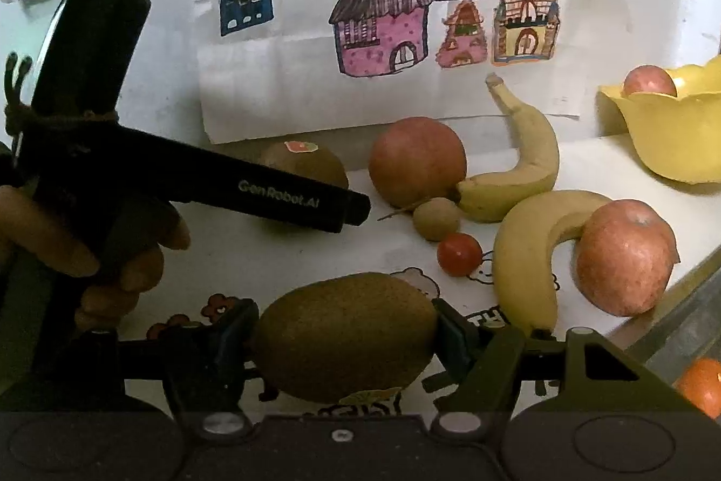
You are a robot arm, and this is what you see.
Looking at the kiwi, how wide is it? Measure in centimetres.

5.5 centimeters.

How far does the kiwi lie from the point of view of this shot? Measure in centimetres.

10.7 centimeters.

